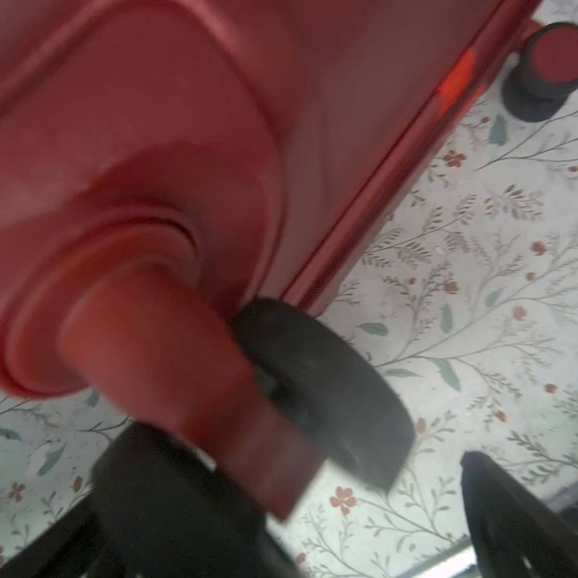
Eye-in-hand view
From the viewpoint of this photo, the suitcase @ (102, 125) is 1.9 in away.
The suitcase @ (102, 125) is positioned to the gripper's left.
To line the gripper up with the suitcase @ (102, 125) in its own frame, it must move 3.4 in up.
